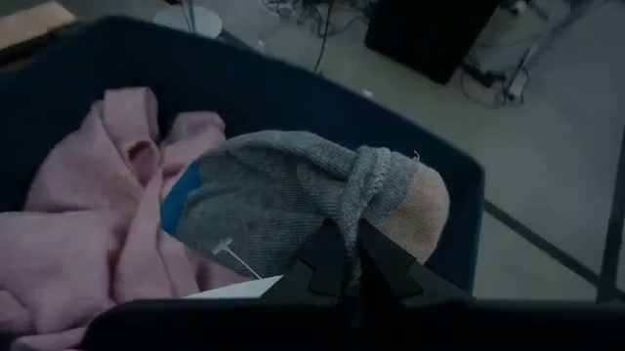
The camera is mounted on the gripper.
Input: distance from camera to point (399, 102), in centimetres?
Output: approx. 193.1 centimetres
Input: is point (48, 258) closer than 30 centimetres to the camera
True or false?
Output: true
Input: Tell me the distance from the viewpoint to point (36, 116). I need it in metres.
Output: approx. 0.265 metres
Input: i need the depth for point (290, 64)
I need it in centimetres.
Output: approx. 31.8 centimetres
